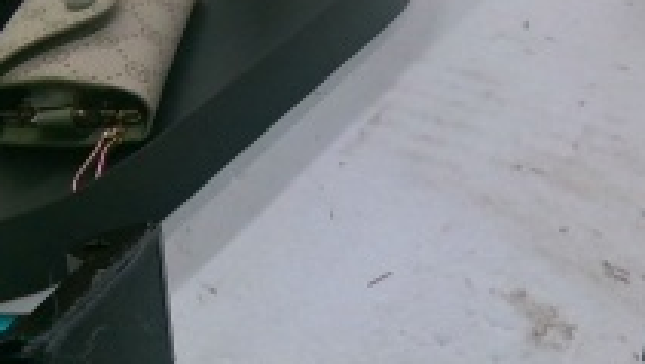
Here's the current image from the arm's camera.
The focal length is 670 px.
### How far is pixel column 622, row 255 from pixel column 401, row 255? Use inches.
Around 3 inches.

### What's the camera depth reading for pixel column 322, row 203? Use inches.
That's 9 inches.

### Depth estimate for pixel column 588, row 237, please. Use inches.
Pixel column 588, row 237 sits about 8 inches away.

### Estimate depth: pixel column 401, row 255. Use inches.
Roughly 8 inches.

